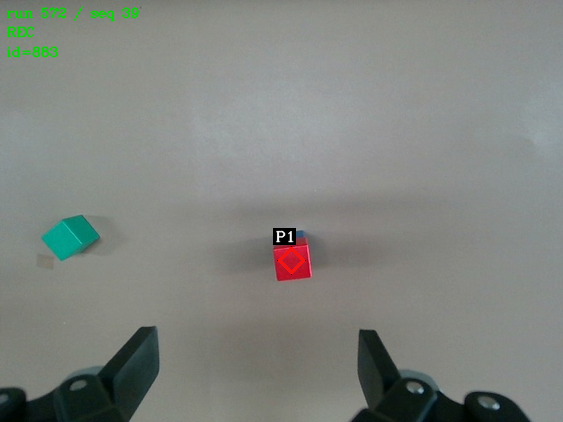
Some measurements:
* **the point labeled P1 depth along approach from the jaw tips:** 31 cm.
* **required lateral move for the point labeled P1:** Right.
